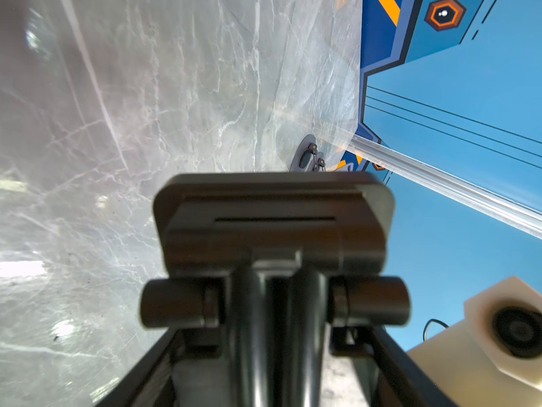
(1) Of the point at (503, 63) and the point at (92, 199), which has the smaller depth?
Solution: The point at (92, 199).
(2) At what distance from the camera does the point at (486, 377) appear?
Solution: 0.102 meters.
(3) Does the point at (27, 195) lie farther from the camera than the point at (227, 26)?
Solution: No.
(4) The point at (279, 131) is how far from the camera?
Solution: 0.291 meters.
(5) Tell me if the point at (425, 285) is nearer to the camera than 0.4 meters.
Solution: No.
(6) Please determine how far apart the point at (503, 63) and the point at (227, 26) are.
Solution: 0.380 meters.
